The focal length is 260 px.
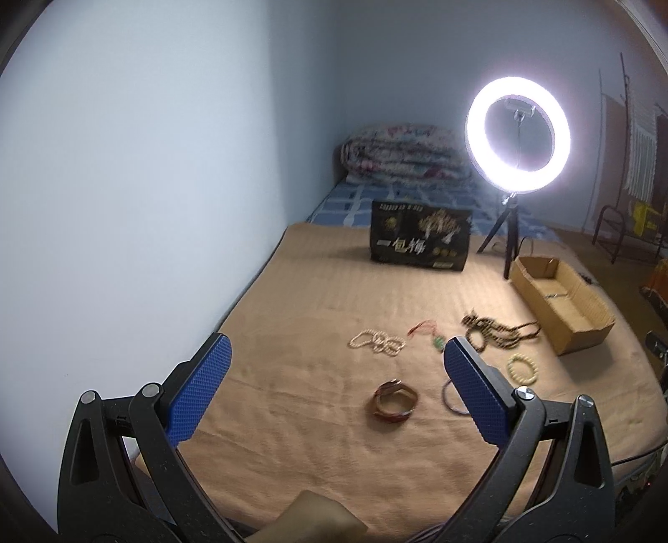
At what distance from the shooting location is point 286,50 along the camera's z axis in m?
0.57

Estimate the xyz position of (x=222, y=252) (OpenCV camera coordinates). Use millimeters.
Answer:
(-219, -23, 467)

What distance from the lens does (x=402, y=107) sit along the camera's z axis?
1.36 meters

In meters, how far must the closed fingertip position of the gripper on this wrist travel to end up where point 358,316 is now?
0.33

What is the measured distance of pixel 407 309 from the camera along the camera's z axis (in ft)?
1.53

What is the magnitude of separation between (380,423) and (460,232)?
434 mm

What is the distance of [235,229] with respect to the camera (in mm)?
506

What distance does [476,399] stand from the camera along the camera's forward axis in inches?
2.94

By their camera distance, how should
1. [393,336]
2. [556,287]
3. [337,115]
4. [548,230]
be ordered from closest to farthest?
[393,336] → [556,287] → [548,230] → [337,115]

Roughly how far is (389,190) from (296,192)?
1.851 feet

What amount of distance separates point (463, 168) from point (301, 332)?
3.927 feet

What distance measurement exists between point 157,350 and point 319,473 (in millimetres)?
284

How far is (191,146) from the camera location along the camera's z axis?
13.48 inches

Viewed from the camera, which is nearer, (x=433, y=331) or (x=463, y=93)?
(x=433, y=331)

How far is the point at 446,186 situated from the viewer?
1.23m

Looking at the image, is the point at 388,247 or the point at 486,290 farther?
the point at 388,247

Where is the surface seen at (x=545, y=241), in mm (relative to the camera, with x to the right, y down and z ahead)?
(745, -79, 682)

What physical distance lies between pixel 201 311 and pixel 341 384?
0.27 metres

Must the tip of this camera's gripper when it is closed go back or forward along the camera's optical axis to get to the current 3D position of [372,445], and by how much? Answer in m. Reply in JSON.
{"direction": "forward", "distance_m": 0.124}

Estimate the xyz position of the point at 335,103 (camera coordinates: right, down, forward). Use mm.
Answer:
(5, -845, 1169)

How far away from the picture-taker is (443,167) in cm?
118.5

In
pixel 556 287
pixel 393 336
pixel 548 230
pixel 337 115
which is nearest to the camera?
pixel 393 336

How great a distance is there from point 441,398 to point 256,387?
26.4 centimetres

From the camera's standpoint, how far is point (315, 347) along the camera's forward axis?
39.7cm

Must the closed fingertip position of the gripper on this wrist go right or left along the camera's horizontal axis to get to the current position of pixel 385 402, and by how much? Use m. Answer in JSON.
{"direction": "right", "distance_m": 0.069}

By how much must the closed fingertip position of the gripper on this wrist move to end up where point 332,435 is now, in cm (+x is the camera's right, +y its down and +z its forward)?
(-0.3, 17.9, 14.0)

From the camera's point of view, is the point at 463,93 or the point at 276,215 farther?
the point at 463,93
